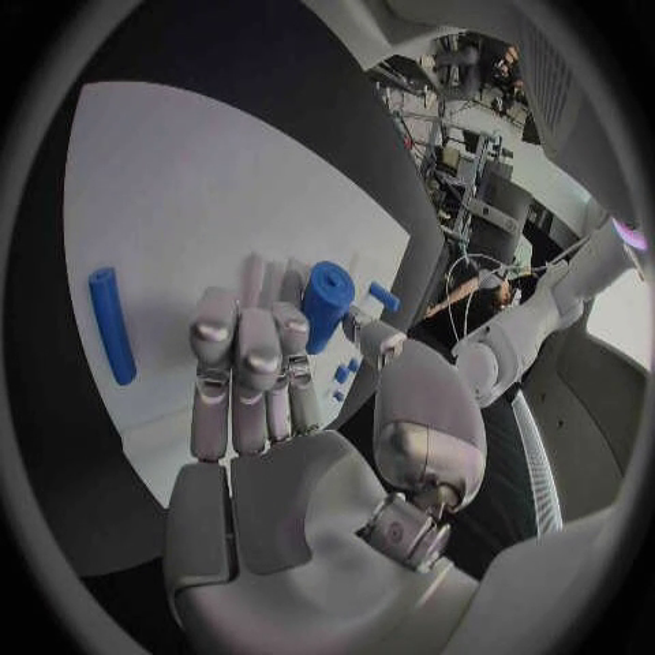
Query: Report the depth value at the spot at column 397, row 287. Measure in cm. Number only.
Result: 34.9
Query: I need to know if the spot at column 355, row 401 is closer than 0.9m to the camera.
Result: yes
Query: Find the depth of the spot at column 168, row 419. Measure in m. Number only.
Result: 0.108
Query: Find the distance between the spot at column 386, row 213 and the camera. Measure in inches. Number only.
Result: 7.9
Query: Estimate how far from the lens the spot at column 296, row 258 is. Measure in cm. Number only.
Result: 13.9
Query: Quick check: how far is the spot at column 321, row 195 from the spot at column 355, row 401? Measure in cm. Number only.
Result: 52.4
